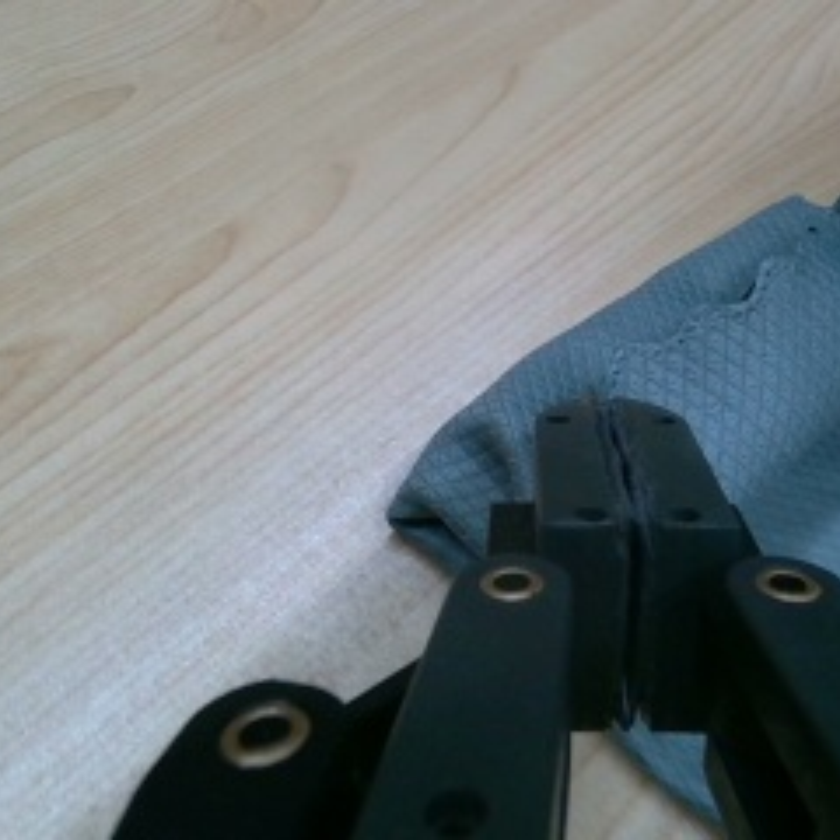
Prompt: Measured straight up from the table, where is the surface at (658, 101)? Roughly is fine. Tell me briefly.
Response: Its height is 0 centimetres.

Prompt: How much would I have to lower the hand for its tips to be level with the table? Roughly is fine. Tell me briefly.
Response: I'd estimate 3 centimetres.

